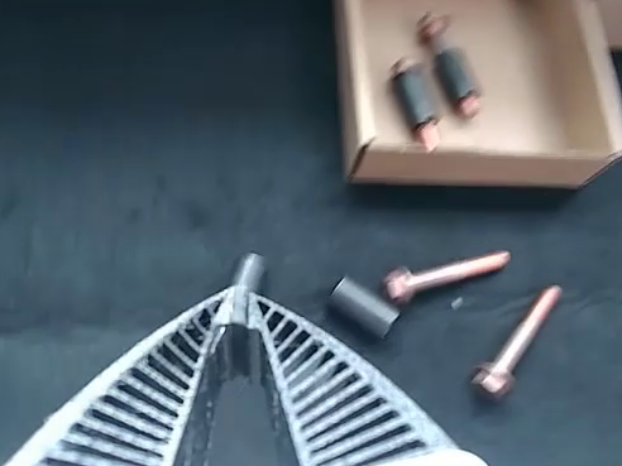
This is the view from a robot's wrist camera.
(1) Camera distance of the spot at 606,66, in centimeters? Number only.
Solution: 33.0
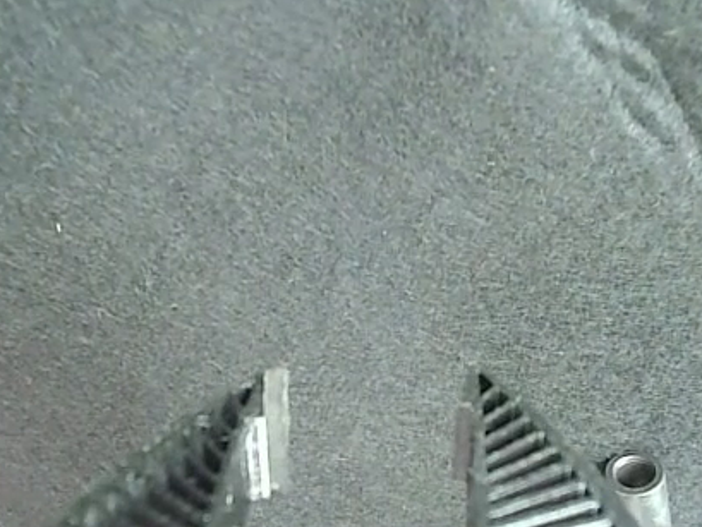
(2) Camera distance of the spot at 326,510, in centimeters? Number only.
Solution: 23.3
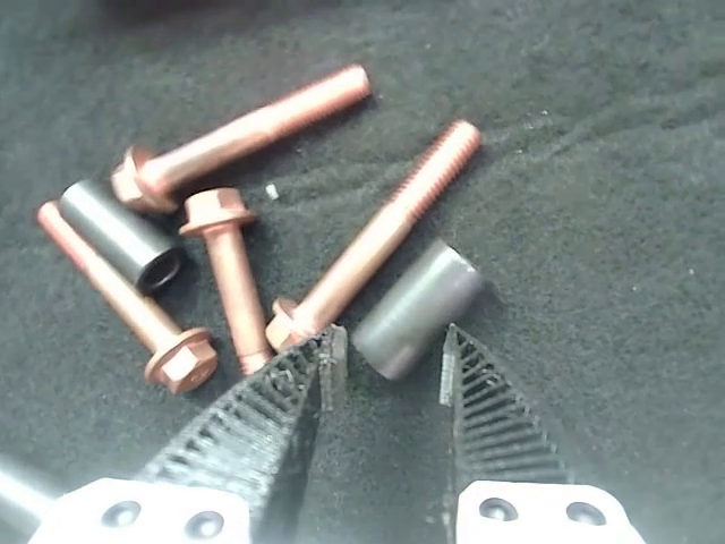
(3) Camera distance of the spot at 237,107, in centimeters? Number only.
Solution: 16.0
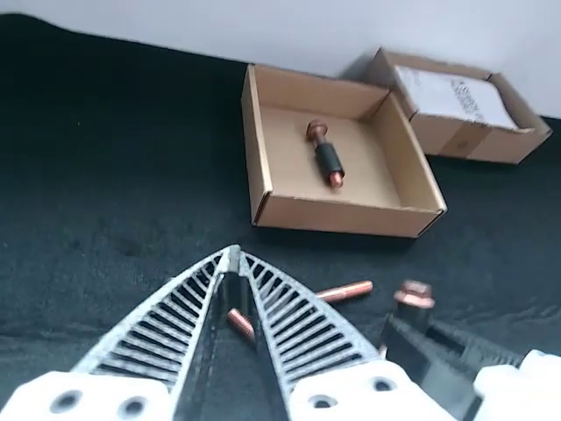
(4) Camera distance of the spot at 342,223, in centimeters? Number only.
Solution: 31.7
